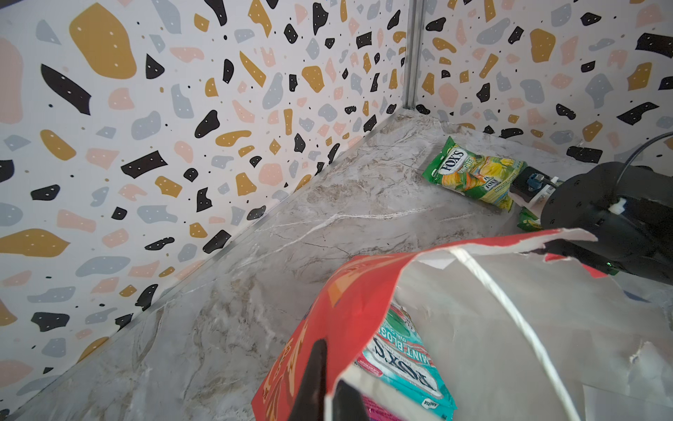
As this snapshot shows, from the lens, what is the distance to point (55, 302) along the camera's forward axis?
0.347m

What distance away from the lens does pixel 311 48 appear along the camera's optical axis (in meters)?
0.453

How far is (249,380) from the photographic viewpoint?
335 mm

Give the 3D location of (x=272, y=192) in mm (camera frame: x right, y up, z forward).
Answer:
(-137, 63, 543)

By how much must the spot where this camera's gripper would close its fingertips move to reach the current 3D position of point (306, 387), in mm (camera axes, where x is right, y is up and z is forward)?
(-7, 6, -25)

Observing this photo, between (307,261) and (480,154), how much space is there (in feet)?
1.473

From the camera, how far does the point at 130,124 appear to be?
320mm

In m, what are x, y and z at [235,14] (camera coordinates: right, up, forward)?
(-0.142, 0.286, 0.347)

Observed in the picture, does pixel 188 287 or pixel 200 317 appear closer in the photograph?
pixel 200 317

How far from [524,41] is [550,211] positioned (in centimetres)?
46.5

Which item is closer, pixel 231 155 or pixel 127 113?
pixel 127 113

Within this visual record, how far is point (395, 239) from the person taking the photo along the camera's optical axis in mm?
431

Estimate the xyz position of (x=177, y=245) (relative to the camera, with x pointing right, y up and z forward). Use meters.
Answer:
(-0.291, -0.041, 0.442)

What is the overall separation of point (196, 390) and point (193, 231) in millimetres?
249

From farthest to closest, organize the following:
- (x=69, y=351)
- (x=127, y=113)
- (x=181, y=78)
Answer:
(x=69, y=351) > (x=181, y=78) > (x=127, y=113)

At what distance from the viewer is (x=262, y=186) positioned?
0.518 meters

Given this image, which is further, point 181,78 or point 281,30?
point 281,30

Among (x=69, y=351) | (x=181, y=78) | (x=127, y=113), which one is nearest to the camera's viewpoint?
(x=127, y=113)

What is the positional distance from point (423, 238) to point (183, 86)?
0.443m

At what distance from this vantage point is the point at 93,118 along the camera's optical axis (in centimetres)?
29.3

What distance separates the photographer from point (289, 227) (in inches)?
19.42

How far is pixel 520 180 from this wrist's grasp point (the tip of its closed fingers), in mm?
349

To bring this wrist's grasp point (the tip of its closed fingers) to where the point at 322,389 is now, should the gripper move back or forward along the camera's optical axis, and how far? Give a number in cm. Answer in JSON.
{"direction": "back", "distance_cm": 2.6}

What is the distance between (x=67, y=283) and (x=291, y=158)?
418 millimetres

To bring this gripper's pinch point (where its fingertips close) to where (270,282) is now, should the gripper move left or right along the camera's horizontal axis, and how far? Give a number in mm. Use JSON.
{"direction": "left", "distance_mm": 110}

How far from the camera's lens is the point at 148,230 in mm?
395

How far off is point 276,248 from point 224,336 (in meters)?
0.163
